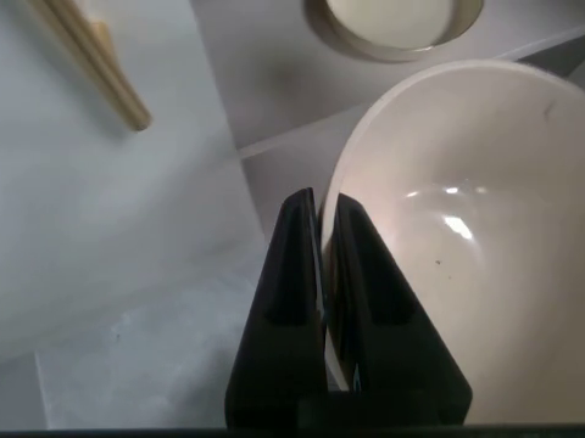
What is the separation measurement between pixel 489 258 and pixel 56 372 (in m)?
0.668

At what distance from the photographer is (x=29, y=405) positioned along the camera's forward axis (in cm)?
58.5

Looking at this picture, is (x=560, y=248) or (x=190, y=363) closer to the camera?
(x=560, y=248)

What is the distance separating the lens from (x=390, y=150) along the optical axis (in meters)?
0.151

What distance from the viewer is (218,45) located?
1.064ft

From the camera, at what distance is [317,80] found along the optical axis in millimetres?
318

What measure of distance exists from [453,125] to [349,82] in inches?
7.18

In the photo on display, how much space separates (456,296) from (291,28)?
0.262 meters

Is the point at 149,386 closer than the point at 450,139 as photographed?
No

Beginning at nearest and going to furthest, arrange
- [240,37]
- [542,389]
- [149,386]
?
[542,389]
[240,37]
[149,386]

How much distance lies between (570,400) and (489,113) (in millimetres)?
108

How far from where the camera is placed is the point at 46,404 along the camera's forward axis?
59.9 centimetres

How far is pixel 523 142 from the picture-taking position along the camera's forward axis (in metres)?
0.158

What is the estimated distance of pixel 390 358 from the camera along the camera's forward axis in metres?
0.068

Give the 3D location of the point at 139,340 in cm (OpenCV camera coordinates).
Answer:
(-24.3, 19.2, 62.6)

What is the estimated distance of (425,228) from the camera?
171mm

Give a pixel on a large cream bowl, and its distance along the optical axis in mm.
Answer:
[502,243], 170 mm

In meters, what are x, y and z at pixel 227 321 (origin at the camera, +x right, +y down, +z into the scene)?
(-0.105, 0.165, 0.636)
